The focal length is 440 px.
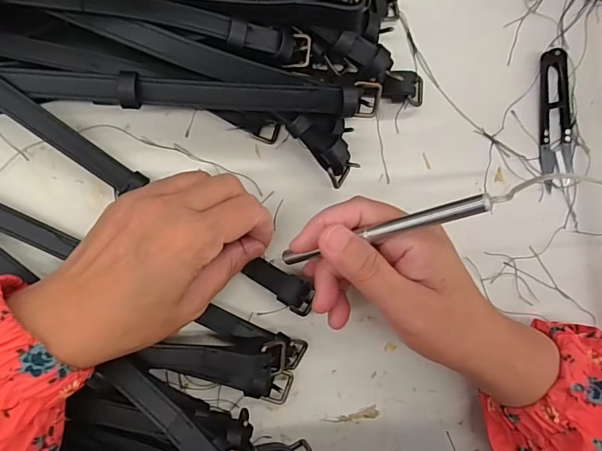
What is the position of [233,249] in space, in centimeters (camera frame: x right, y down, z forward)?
(-4.1, 1.5, 26.5)

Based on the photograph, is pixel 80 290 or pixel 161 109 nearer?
pixel 80 290

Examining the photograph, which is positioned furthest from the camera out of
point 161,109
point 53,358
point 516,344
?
point 161,109

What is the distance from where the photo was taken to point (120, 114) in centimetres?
29.0

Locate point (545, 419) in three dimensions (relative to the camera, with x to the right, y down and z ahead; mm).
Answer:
(141, 112, 251)

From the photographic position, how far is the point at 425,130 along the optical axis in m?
0.317

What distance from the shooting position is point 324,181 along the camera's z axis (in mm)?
303

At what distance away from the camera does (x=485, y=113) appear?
32.2 centimetres

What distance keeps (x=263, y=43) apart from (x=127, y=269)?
0.501 feet

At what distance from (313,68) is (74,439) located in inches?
10.90

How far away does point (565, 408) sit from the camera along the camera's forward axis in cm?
24.7

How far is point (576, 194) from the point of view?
12.79 inches

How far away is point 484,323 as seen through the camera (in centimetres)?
23.8

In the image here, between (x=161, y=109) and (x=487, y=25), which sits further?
(x=487, y=25)

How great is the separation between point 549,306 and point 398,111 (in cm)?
18.2

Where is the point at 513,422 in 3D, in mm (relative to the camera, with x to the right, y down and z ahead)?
(130, 121, 265)

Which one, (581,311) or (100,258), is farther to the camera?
(581,311)

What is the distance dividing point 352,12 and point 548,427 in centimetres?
27.0

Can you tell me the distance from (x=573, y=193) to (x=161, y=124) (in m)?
0.300

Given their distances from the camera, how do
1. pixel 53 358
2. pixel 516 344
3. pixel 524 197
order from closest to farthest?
1. pixel 53 358
2. pixel 516 344
3. pixel 524 197

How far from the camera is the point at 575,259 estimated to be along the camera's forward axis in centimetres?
32.2

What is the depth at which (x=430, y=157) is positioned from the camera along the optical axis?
0.317 meters

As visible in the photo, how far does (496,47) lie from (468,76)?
32 millimetres
